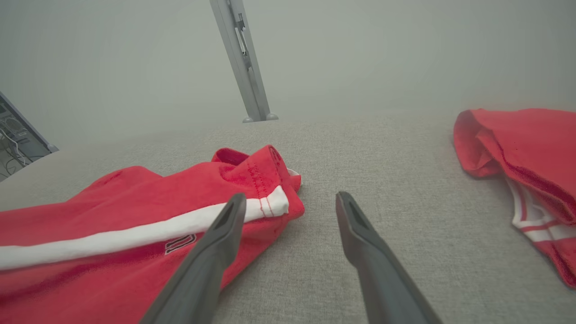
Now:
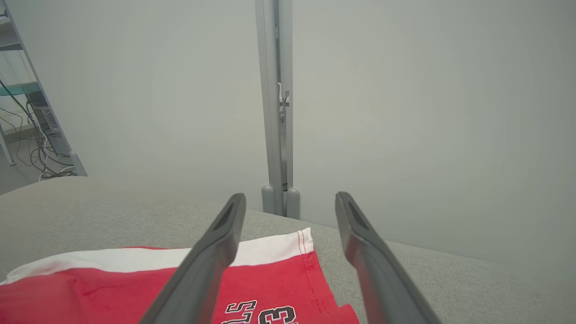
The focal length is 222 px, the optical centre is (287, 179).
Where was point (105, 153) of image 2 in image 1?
[77, 138]
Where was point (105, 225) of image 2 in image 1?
[115, 161]
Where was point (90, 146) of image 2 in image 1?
[60, 136]
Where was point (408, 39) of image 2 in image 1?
out of view
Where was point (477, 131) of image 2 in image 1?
[405, 15]
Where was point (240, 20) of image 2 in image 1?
out of view
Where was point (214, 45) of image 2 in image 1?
out of view
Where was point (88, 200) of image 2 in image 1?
[88, 156]
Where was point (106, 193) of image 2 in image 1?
[102, 148]
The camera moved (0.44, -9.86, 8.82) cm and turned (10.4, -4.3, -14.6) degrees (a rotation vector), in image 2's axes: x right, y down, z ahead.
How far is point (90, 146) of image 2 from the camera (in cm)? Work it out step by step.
Same point in image 1: (60, 136)
Lens distortion: too large to triangulate
Depth by eye ≈ 93.3 cm
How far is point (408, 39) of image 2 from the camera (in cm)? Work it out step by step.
Same point in image 1: out of view, so can't triangulate
Depth by eye ≈ 39.4 cm
